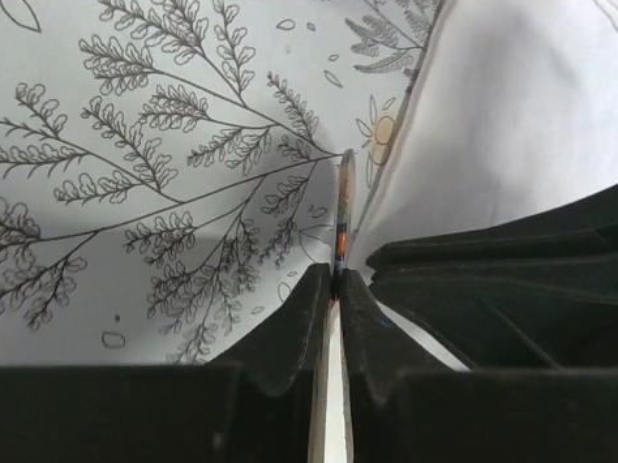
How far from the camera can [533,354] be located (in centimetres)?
16.9

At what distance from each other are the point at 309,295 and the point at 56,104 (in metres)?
0.066

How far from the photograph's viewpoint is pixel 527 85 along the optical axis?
23.6 cm

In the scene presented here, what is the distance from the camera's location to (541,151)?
273 millimetres

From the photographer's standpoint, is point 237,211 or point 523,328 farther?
point 523,328

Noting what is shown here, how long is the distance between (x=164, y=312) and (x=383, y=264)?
78 millimetres

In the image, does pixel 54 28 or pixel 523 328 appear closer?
pixel 54 28

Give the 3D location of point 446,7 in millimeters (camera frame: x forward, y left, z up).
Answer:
(172, -48, 78)

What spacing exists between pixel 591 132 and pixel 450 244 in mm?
212

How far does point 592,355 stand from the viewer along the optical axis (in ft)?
0.539

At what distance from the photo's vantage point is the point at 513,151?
24.7 centimetres

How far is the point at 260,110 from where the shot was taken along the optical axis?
0.446ft

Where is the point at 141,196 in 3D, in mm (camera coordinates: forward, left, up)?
(121, 39, 8)

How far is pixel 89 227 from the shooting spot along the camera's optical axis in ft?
0.379

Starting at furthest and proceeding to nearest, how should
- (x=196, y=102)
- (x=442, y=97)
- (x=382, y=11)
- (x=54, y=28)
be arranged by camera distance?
(x=442, y=97), (x=382, y=11), (x=196, y=102), (x=54, y=28)

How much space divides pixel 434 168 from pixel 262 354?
0.136 meters

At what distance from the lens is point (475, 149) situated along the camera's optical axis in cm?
22.0

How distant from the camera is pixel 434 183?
0.204 meters

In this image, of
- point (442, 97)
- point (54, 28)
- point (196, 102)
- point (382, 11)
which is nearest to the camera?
point (54, 28)

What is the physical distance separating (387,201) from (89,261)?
0.345ft

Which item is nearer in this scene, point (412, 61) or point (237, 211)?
point (237, 211)

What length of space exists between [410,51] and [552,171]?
16.8 centimetres

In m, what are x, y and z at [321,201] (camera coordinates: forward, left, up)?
(0.165, -0.004, 0.010)
